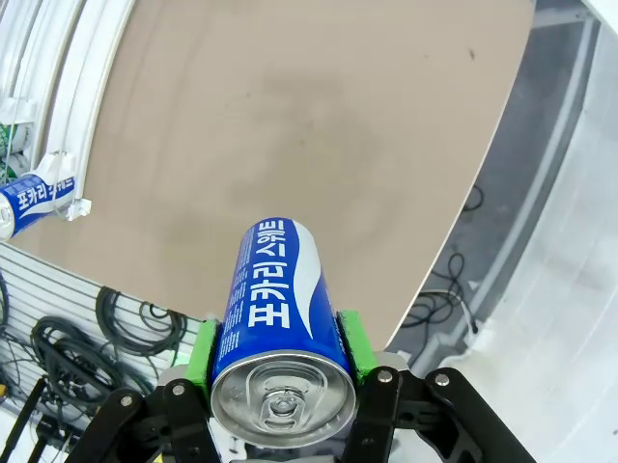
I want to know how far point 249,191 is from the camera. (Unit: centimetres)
about 40.7 centimetres
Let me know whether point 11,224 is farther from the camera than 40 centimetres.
no
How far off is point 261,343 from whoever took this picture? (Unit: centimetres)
about 10.4 centimetres
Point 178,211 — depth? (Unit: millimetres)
about 404 millimetres
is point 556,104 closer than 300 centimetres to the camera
yes
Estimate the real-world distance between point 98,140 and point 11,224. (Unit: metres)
about 0.160 metres
